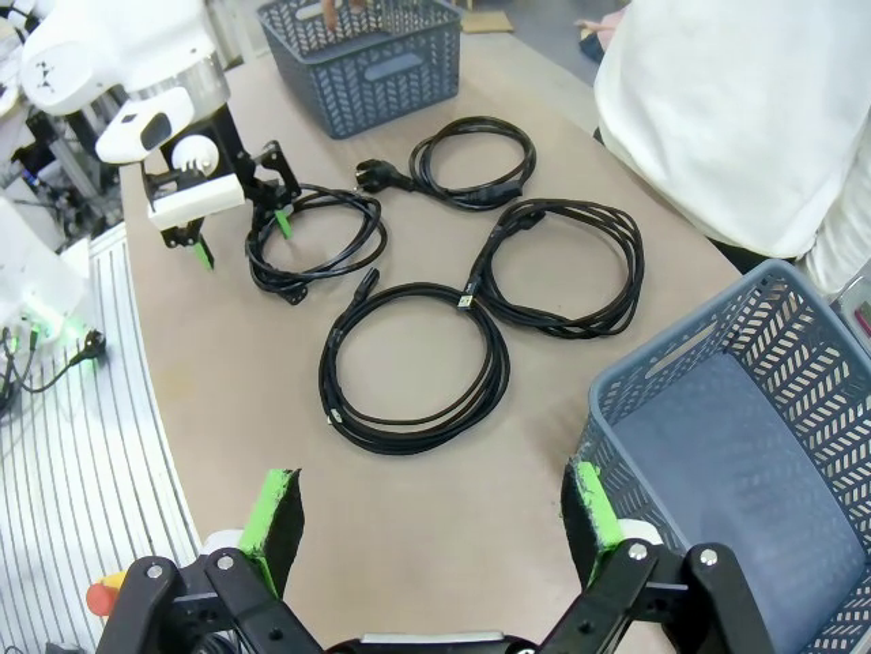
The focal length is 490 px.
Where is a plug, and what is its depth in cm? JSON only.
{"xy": [376, 176], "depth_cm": 53.4}
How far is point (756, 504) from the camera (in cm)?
34.4
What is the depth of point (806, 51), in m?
0.30
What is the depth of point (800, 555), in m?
0.31
